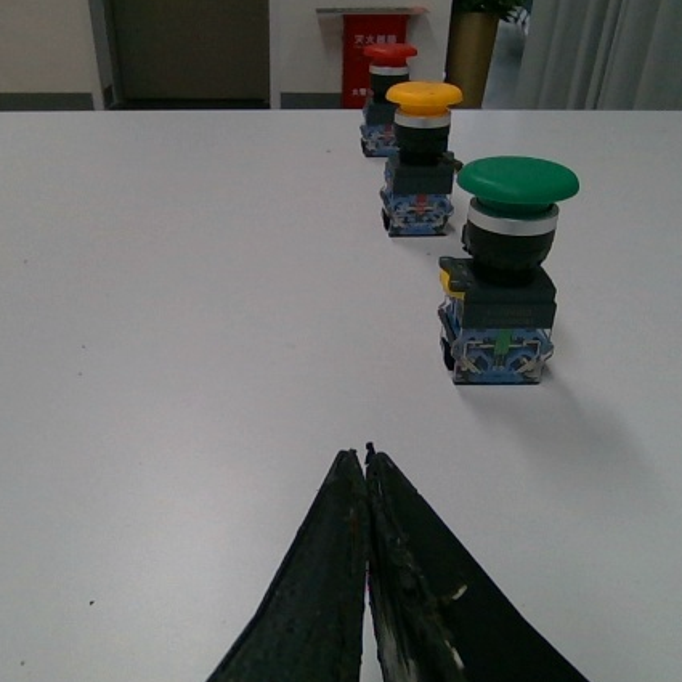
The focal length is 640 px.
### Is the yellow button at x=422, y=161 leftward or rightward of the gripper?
right

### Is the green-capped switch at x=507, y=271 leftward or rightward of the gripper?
right

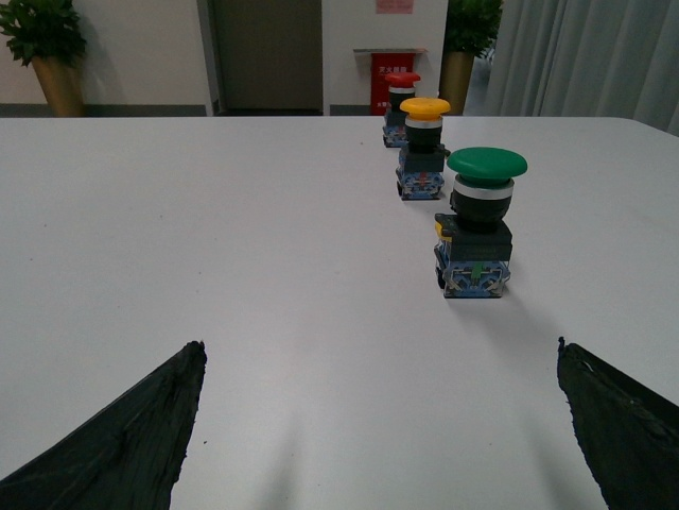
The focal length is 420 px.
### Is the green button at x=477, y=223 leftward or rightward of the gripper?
right

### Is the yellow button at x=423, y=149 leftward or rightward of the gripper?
right

